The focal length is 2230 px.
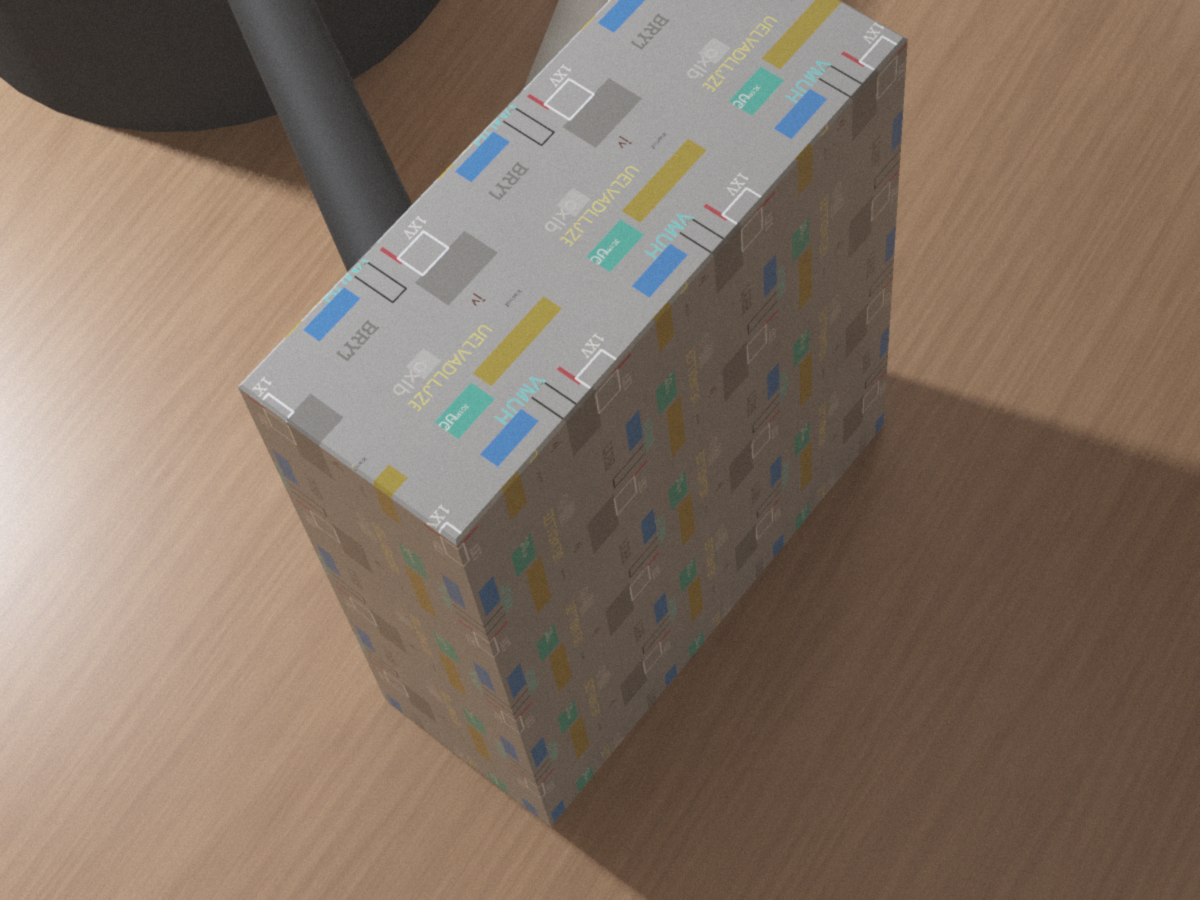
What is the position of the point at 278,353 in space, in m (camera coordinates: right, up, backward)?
(-0.069, 0.021, -0.478)

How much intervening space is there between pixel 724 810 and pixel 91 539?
210 millimetres

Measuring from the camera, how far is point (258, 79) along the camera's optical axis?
2.370 feet

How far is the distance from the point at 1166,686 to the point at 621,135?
0.242 metres

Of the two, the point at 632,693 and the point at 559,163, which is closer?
the point at 559,163

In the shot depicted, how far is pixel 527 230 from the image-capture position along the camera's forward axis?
0.487m

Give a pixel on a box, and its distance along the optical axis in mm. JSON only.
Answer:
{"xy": [600, 373], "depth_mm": 469}

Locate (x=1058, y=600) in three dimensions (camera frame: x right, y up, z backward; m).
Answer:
(0.131, -0.043, -0.639)

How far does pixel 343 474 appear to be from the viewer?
18.59 inches

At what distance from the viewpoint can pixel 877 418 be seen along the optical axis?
659mm

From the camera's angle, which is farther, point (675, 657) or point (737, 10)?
point (675, 657)

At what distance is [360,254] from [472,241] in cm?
6.4

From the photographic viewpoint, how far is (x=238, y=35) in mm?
700

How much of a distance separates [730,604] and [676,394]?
0.146 metres

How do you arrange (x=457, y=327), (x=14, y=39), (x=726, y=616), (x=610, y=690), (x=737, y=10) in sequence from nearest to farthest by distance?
(x=457, y=327) < (x=737, y=10) < (x=610, y=690) < (x=726, y=616) < (x=14, y=39)

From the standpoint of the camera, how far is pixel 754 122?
49.5cm

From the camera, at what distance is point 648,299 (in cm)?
47.6

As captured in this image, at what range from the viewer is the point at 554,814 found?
24.25 inches
